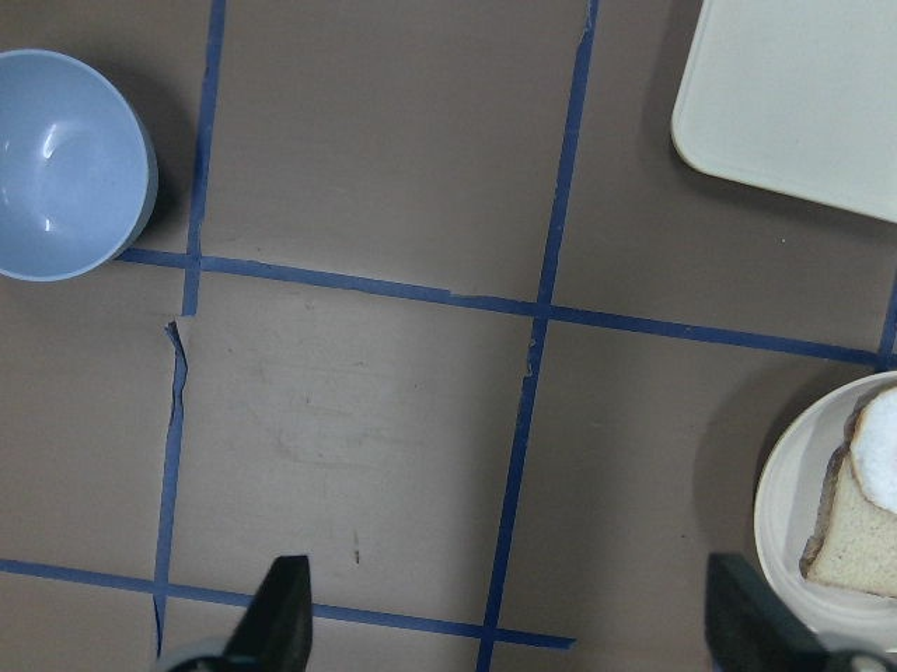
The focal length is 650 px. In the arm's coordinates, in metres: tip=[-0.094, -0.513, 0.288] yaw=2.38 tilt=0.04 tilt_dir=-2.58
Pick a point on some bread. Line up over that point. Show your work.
Bread: pixel (851, 546)
Spot straight below the gripper: (469, 391)
Offset right in the picture ≈ 0.261 m
Offset up in the picture ≈ -0.110 m
Picture right, in the arm's axes = (cos(yaw), sin(yaw)) = (cos(2.38), sin(2.38)) = (-0.724, 0.690)
Picture up, in the arm's axes = (-sin(yaw), cos(yaw)) = (-0.690, -0.724)
Move = offset right × picture right + offset up × picture up = 0.261 × (-0.724, 0.690) + (-0.110) × (-0.690, -0.724) = (-0.113, 0.260) m
New position = tip + move = (-0.094, -0.513) + (-0.113, 0.260) = (-0.207, -0.253) m
Length of the move = √((-0.113)² + 0.260²) = 0.283 m
Already lined up (within 0.02 m)? 0.283 ≥ 0.02, so no
